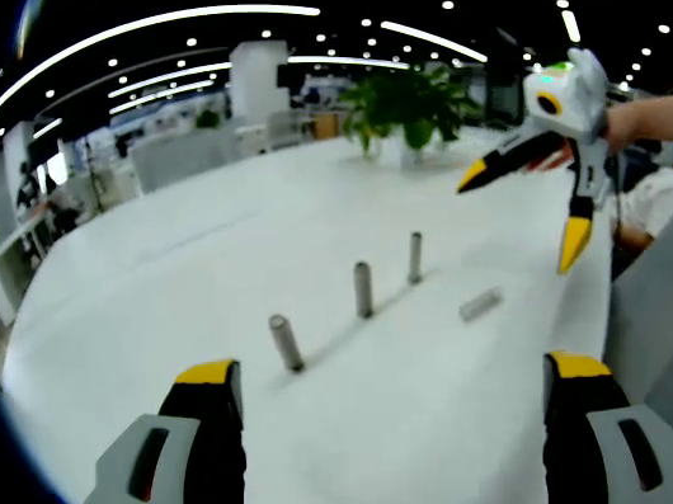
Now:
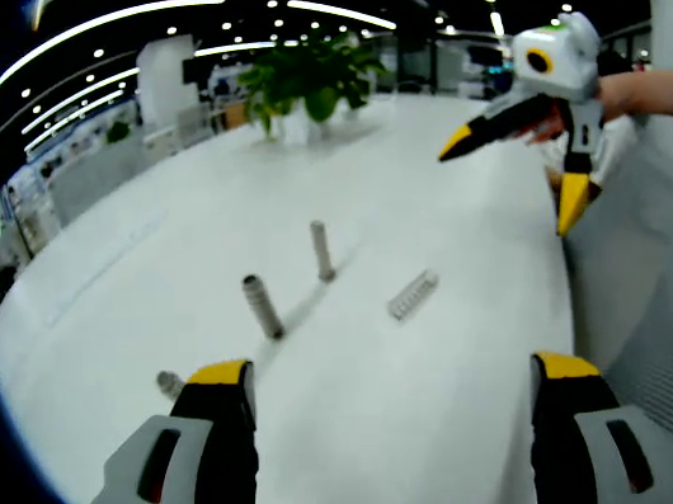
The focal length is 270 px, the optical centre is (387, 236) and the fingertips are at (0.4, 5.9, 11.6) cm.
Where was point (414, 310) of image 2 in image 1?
[480, 316]
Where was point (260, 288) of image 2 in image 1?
[367, 274]
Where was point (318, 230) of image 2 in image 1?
[416, 237]
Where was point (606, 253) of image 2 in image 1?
[646, 301]
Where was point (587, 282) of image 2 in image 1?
[626, 326]
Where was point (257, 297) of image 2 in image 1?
[362, 281]
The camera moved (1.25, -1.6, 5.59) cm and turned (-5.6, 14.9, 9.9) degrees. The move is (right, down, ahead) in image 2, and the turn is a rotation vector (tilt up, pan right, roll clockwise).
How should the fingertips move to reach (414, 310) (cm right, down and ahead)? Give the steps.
In image 1: (480, 316)
Lens distortion: too large to triangulate
Depth: about 20.6 cm
Right of the camera: about 2.1 cm
Down from the camera: about 5.8 cm
Offset = (right, down, depth) - fingertips = (2.1, 5.8, 20.6) - (0.4, 5.9, 11.6) = (1.7, -0.1, 9.0) cm
Would closing now pinch that exact spot? no
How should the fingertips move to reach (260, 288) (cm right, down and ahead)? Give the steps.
In image 1: (367, 274)
Lens distortion: too large to triangulate
Depth: about 15.8 cm
Right of the camera: about -8.2 cm
Down from the camera: about 3.4 cm
Offset = (right, down, depth) - fingertips = (-8.2, 3.4, 15.8) - (0.4, 5.9, 11.6) = (-8.6, -2.5, 4.2) cm
Would closing now pinch that exact spot? no
